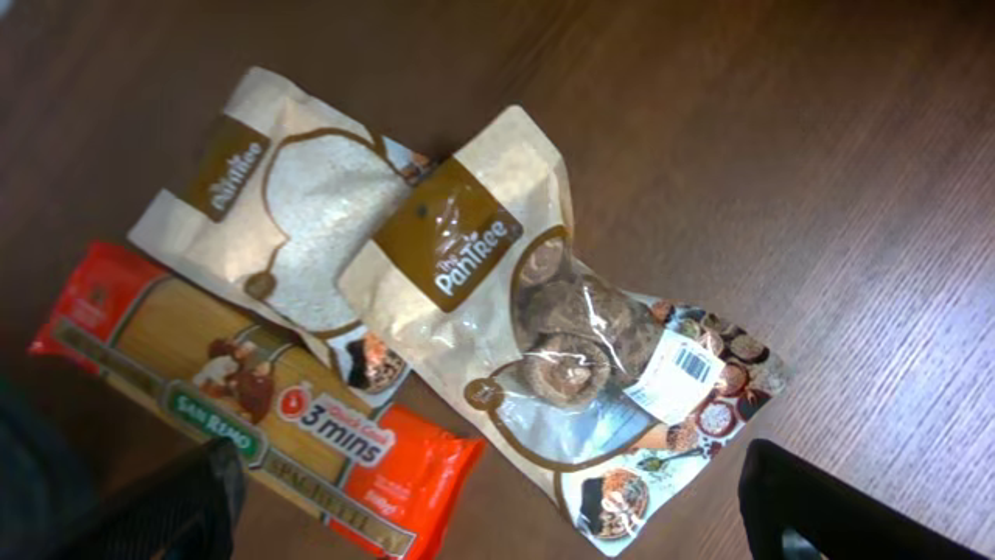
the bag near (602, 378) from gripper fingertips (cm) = 20
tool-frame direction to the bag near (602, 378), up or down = down
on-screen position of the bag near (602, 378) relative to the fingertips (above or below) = above
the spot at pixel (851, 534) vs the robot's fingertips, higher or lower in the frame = lower
